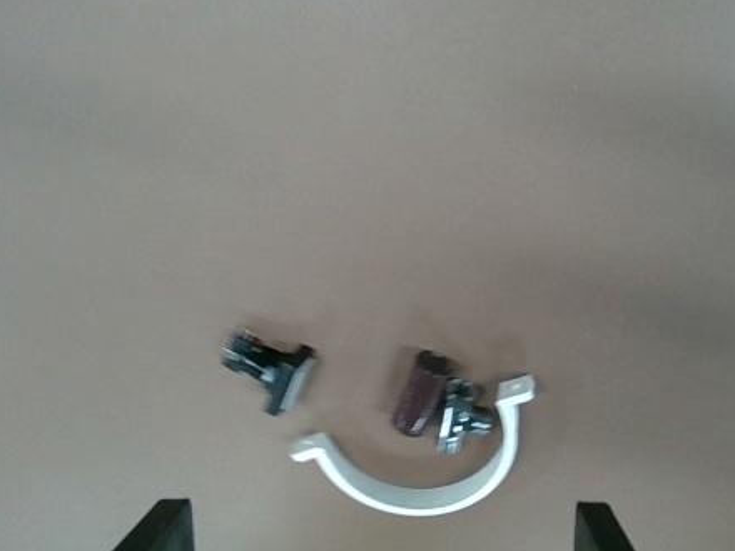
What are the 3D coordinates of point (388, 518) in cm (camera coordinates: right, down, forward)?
(1.8, 21.1, 55.7)

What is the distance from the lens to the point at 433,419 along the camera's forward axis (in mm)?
500

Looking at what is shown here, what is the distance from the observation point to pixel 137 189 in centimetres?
47.9

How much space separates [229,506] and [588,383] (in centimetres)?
33.4

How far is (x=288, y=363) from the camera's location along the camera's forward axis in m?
0.489

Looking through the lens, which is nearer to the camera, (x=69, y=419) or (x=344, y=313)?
(x=344, y=313)

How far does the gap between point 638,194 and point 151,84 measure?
33.1 cm

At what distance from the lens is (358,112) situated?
16.83 inches

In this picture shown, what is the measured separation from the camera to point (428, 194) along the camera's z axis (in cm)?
43.9

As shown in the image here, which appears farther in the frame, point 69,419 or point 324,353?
point 69,419

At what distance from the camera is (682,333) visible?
44.2 cm

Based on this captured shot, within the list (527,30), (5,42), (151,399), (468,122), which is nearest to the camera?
(527,30)

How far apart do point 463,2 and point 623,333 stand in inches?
9.80

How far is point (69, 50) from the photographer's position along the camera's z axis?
0.449 meters

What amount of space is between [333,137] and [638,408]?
0.983 feet

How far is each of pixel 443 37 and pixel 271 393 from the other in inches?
11.06

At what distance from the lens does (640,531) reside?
20.27 inches

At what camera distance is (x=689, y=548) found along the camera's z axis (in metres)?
0.513

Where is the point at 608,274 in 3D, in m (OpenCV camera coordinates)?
(0.167, -0.001, 0.436)

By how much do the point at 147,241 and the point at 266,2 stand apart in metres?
0.194

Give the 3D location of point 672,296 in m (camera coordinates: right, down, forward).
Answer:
(0.212, 0.014, 0.433)

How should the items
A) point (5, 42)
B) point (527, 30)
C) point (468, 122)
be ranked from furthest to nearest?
point (5, 42), point (468, 122), point (527, 30)

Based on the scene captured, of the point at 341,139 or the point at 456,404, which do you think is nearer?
the point at 341,139
